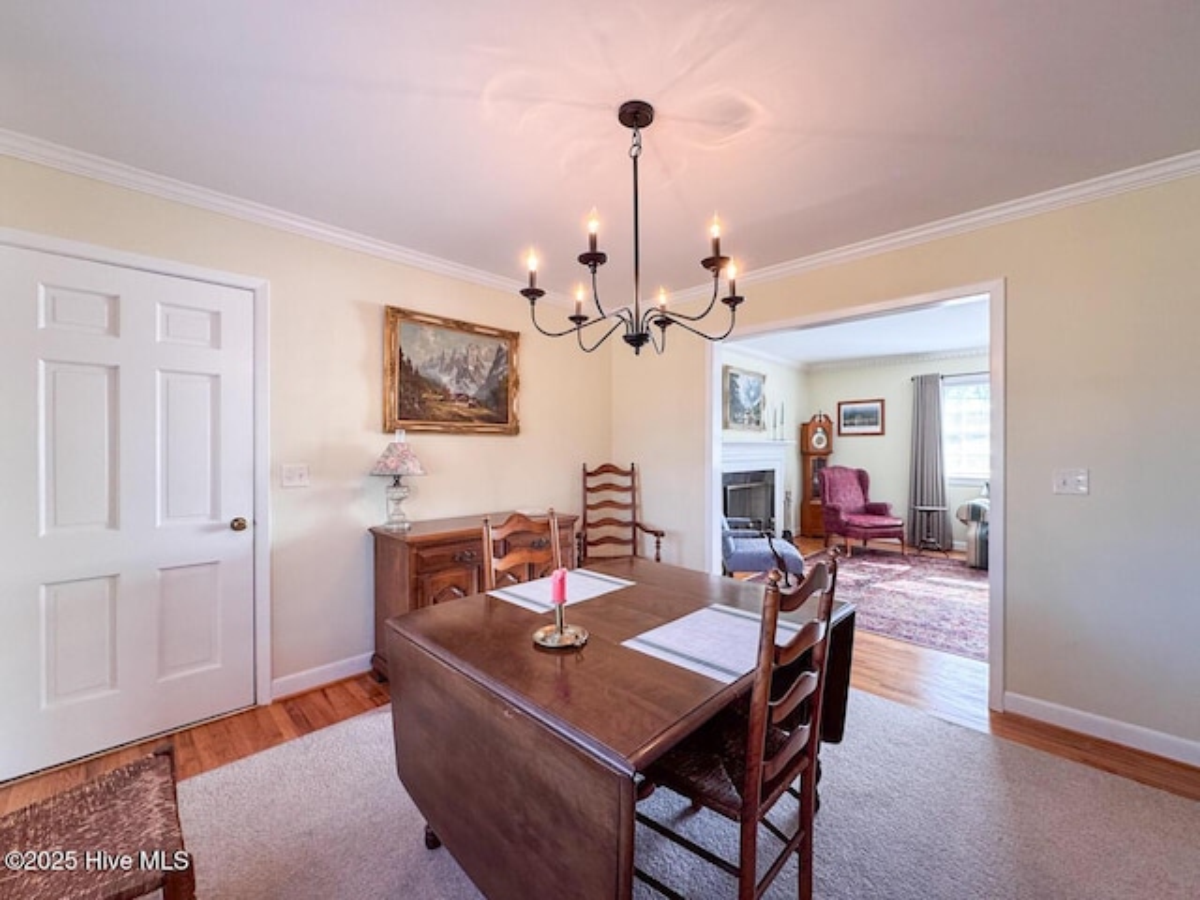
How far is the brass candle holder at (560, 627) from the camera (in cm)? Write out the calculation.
Opposite edges: (532, 636), (588, 636)
Real size ≈ 15.7 cm
Size in the image = 588 - 532 = 56 px
Focal length ≈ 500 px
Depth = focal length × real size / size in the image = 500 × 15.7 / 56 = 140.2 cm
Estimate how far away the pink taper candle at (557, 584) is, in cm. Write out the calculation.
Opposite edges: (560, 567), (559, 606)
Real size ≈ 10.3 cm
Size in the image = √((560 - 559)² + (606 - 567)²) = 39 px
Depth = focal length × real size / size in the image = 500 × 10.3 / 39 = 132.1 cm
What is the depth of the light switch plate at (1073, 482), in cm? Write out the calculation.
Opposite edges: (1052, 482), (1090, 482)
Real size ≈ 17.2 cm
Size in the image = 1090 - 1052 = 38 px
Depth = focal length × real size / size in the image = 500 × 17.2 / 38 = 226.3 cm
